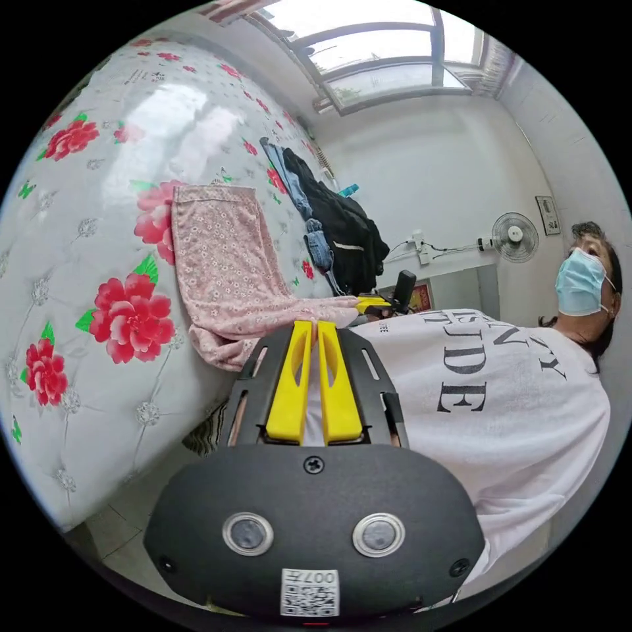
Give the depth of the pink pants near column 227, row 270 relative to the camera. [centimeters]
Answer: Approximately 32.0 cm.
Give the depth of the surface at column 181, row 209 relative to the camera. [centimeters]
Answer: Approximately 24.1 cm.
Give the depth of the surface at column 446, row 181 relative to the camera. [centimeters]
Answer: Approximately 115.6 cm.
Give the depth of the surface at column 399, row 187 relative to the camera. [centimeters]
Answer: Approximately 136.0 cm.
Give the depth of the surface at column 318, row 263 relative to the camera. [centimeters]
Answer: Approximately 74.5 cm.
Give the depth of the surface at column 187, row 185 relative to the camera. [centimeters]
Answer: Approximately 24.5 cm.
